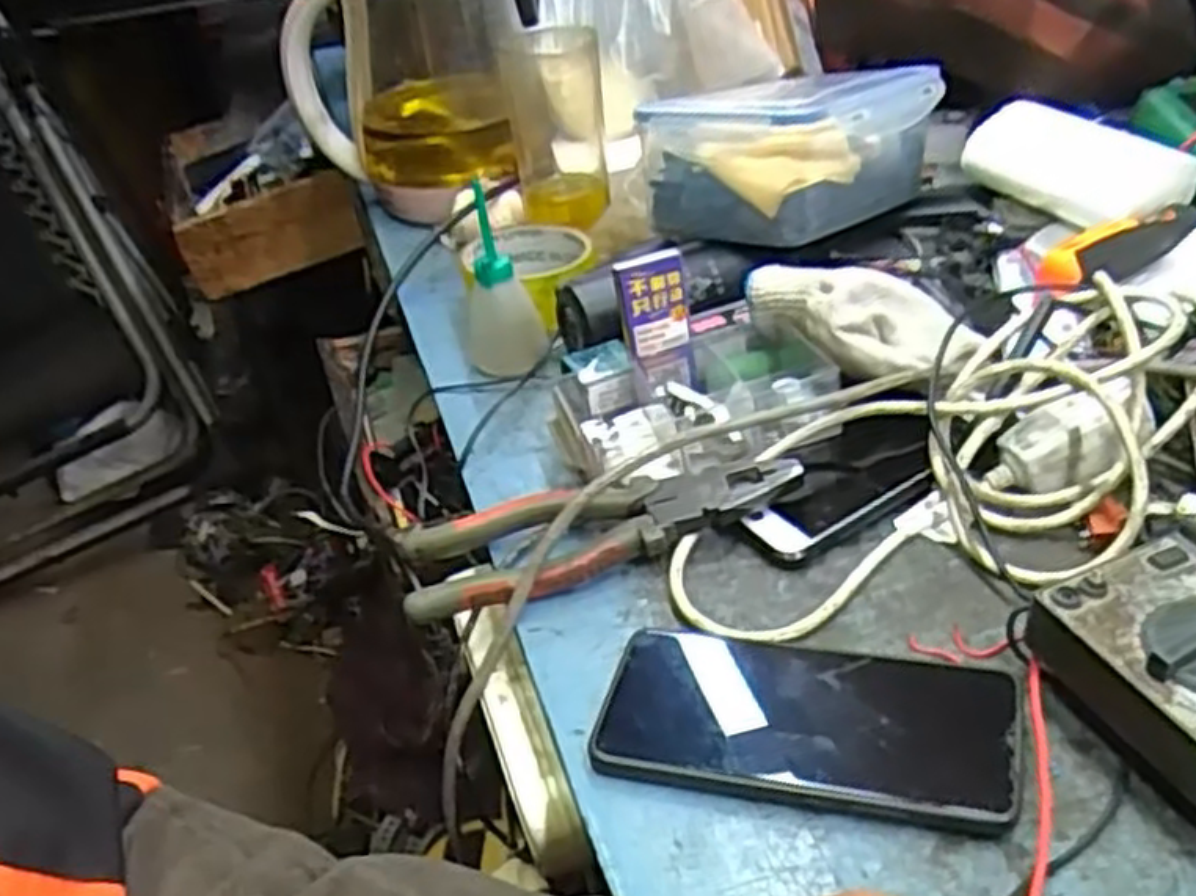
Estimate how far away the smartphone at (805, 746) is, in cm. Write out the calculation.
Opposite edges: (606, 692), (1018, 757)
Physical size parallel to the image plane ≈ 16.6 cm
Apparent size = √((1018 − 606)² + (757 − 692)²) = 417 px
Focal length ≈ 1070 px
Depth = focal length × physical size / apparent size = 1070 × 16.6 / 417 = 42.6 cm
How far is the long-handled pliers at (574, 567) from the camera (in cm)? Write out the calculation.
Opposite edges: (404, 598), (794, 485)
Physical size parallel to the image plane ≈ 19.7 cm
Apparent size = √((794 − 404)² + (598 − 485)²) = 406 px
Depth = focal length × physical size / apparent size = 1070 × 19.7 / 406 = 51.9 cm
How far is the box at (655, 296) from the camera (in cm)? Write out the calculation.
Opposite edges: (645, 253), (664, 354)
Physical size parallel to the image plane ≈ 5.6 cm
Apparent size = √((664 − 645)² + (354 − 253)²) = 103 px
Depth = focal length × physical size / apparent size = 1070 × 5.6 / 103 = 58.2 cm
